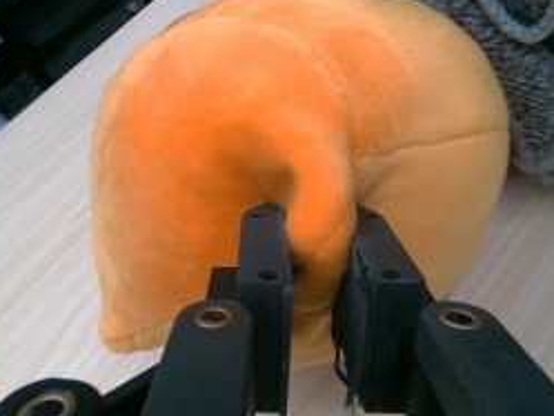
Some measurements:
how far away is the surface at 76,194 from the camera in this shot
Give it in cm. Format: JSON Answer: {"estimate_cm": 29.6}
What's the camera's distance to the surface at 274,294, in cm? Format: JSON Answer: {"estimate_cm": 7.5}
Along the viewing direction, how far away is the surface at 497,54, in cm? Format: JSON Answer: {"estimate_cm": 14.8}
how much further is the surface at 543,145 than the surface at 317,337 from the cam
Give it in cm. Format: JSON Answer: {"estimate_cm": 6.1}
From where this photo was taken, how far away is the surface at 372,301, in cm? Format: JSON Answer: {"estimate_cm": 7.7}
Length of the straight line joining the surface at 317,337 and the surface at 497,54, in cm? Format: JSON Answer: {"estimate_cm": 10.5}
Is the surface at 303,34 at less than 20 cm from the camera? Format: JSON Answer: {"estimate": true}
